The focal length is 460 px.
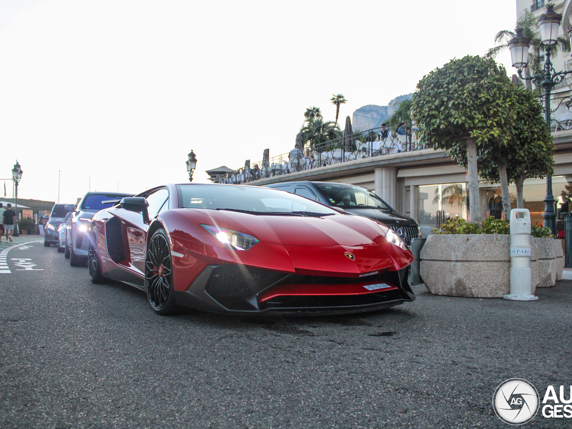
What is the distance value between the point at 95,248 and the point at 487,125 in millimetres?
5448

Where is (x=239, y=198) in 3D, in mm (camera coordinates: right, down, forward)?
(-440, -153, 4311)

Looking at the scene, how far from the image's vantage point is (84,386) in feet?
6.65

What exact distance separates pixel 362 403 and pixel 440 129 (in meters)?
5.61

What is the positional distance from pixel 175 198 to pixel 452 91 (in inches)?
167

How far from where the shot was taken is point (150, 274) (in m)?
3.84

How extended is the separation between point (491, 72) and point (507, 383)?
551 cm

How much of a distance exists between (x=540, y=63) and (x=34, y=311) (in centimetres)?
3857

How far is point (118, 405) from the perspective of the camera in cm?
183

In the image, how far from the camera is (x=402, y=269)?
358 centimetres

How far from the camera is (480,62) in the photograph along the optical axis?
6.38 m

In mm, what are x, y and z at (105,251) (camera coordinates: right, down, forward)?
(-2060, 420, 5221)

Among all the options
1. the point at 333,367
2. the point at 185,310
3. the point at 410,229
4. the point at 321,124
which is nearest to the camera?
the point at 333,367

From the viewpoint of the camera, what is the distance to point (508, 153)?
7612 mm

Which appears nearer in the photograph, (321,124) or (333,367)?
(333,367)

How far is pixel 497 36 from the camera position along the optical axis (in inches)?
1447

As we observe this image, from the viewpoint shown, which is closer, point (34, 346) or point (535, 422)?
point (535, 422)

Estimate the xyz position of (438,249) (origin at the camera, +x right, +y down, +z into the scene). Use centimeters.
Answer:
(172, 40, 514)

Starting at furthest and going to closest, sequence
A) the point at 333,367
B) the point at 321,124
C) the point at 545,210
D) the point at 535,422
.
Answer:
the point at 321,124 > the point at 545,210 > the point at 333,367 > the point at 535,422

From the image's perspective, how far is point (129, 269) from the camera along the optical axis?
4.49m

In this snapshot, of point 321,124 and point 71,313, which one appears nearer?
point 71,313

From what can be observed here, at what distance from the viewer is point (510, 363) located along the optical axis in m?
2.39

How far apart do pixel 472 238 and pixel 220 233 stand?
10.0 feet
